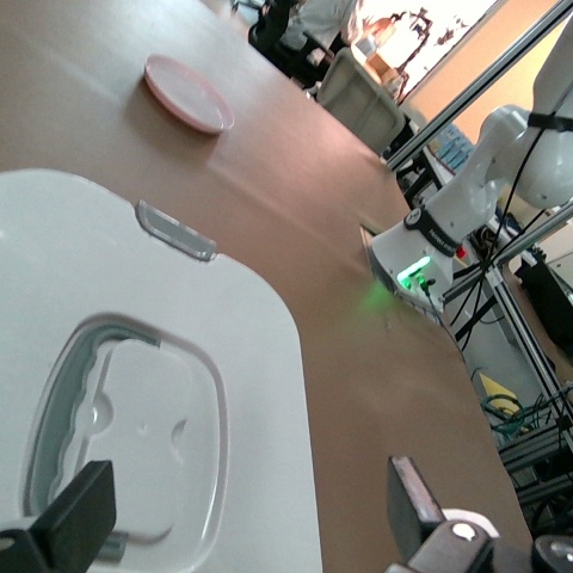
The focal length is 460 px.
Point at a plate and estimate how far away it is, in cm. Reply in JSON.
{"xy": [182, 90], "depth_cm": 83.8}
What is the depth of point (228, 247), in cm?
66.3
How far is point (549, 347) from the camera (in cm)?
161.7
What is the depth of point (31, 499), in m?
0.178
